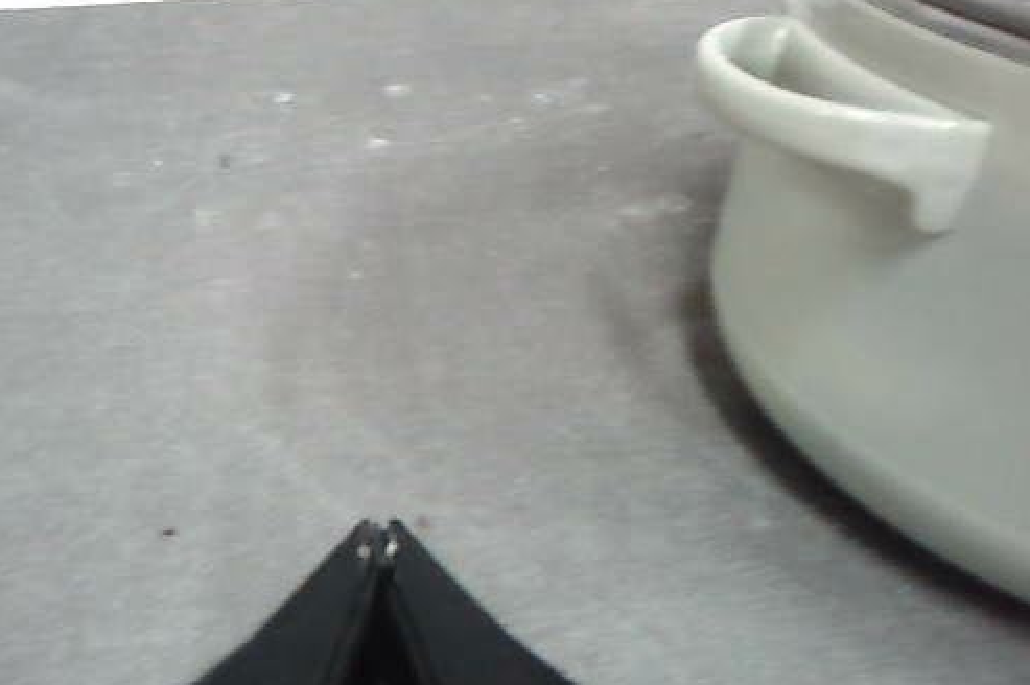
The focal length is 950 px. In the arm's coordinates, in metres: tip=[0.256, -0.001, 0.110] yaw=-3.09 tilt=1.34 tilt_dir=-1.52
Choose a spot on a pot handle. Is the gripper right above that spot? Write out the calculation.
Pot handle: at (797, 97)
Going straight down, the gripper lands: below the picture
Error right in the picture ≈ 0.087 m
Error up in the picture ≈ 0.095 m
Picture right, in the arm's axes = (cos(yaw), sin(yaw)) = (cos(-3.09), sin(-3.09)) = (-0.999, -0.052)
Picture up, in the arm's axes = (-sin(yaw), cos(yaw)) = (0.052, -0.999)
Move = error right × picture right + error up × picture up = 0.087 × (-0.999, -0.052) + 0.095 × (0.052, -0.999) = (-0.082, -0.099) m
Goal = tip + move = (0.256, -0.001) + (-0.082, -0.099) = (0.174, -0.100) m
Distance to move = √((-0.082)² + (-0.099)²) = 0.129 m
Lined up (within 0.02 m)? 0.129 ≥ 0.02, so no
